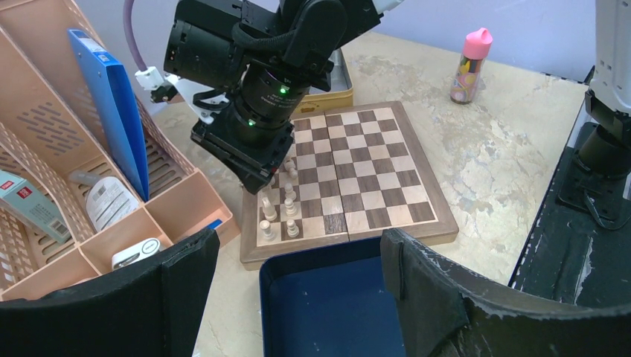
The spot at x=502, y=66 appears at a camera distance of sixty-nine centimetres.
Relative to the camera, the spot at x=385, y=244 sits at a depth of fifteen centimetres.
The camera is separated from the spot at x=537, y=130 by fifty-five centimetres.
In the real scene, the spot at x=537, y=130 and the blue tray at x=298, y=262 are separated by forty-seven centimetres, point to point.
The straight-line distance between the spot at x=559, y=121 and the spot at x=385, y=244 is fifty-nine centimetres.
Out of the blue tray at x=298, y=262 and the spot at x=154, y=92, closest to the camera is the spot at x=154, y=92.
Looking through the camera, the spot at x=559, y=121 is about fifty-six centimetres away.
